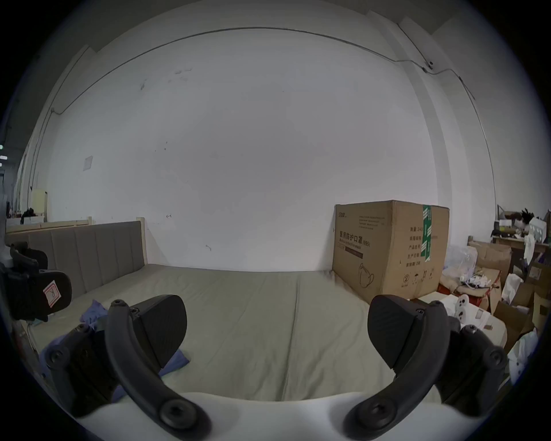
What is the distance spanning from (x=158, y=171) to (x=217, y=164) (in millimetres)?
527

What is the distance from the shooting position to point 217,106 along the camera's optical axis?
1063 millimetres

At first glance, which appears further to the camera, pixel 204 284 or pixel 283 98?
pixel 283 98

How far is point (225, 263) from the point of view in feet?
3.73

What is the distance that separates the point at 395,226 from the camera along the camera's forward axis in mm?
568

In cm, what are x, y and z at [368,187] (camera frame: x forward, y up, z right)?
(116.8, 27.0, 75.9)

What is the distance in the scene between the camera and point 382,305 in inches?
2.76

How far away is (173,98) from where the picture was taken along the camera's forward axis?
1.02 m

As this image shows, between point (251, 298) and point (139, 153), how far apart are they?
148.6 centimetres

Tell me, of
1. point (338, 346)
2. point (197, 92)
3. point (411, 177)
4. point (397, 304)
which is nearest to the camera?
point (397, 304)

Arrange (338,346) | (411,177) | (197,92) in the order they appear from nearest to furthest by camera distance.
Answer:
(338,346)
(197,92)
(411,177)

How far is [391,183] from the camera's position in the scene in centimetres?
117.8

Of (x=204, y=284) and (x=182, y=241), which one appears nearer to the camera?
(x=204, y=284)

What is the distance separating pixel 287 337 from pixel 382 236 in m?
0.57

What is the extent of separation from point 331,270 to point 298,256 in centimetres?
28.0

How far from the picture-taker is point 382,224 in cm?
63.2

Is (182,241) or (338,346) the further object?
(182,241)

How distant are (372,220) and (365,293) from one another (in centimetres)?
37.7

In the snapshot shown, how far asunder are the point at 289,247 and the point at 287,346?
0.77 metres

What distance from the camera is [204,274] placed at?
3.293ft

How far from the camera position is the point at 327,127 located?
1.12m

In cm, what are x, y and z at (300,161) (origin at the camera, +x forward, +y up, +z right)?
(113.2, 43.4, 18.4)

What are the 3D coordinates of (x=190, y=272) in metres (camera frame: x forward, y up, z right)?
(1.011, -0.363, -0.593)
